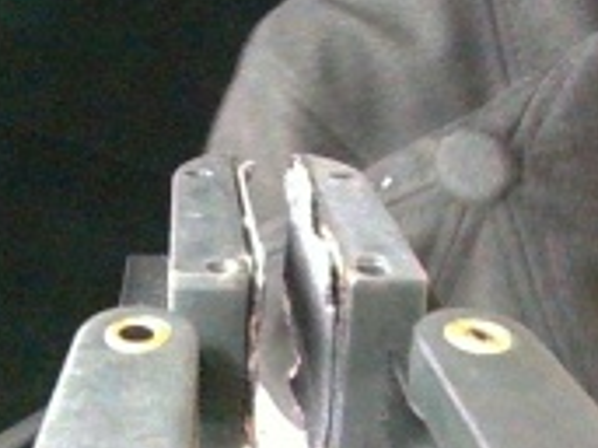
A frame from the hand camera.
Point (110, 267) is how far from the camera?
around 1.30m

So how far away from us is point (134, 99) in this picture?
around 1.21m

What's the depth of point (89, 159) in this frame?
around 1.22m

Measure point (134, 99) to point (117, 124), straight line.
around 0.05m

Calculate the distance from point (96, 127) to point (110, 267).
around 0.25m

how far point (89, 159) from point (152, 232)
around 0.18m

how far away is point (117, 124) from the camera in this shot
around 1.21m

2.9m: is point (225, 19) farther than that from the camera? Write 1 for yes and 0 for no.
0

